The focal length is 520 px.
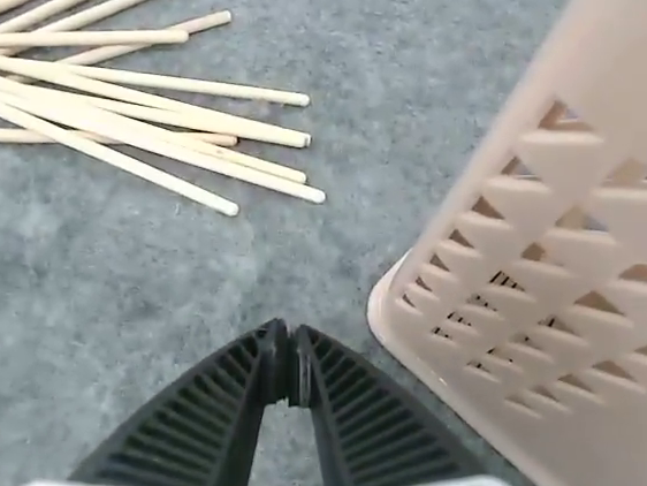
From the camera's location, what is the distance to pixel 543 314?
0.134 m

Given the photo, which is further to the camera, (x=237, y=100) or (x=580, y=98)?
(x=237, y=100)

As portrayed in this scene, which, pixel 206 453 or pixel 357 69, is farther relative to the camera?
pixel 357 69

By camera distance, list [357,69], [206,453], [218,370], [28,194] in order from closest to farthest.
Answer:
[206,453], [218,370], [28,194], [357,69]

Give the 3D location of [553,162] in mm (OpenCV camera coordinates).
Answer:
(45, -16, 103)

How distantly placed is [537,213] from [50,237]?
17.3cm

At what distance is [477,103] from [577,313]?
0.525 ft

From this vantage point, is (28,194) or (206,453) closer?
(206,453)

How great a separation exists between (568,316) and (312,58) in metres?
0.179

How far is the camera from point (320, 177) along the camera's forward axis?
9.00 inches

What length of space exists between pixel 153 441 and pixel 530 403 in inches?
4.87

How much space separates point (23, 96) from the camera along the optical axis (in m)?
0.217

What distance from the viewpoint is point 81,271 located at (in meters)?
0.195

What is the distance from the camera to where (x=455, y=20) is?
11.08 inches

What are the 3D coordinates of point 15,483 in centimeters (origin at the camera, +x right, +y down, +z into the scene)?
(-9.7, 7.6, 16.4)

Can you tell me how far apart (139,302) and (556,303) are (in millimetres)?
141

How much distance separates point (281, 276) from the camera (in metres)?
0.206

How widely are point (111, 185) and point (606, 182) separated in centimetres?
17.9

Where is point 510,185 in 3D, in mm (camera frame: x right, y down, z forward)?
(40, -12, 114)

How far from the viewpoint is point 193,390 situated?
3.97 inches

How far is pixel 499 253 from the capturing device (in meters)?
0.131

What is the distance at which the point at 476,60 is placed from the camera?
271 mm

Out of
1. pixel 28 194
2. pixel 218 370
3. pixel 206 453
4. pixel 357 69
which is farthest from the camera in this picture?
pixel 357 69
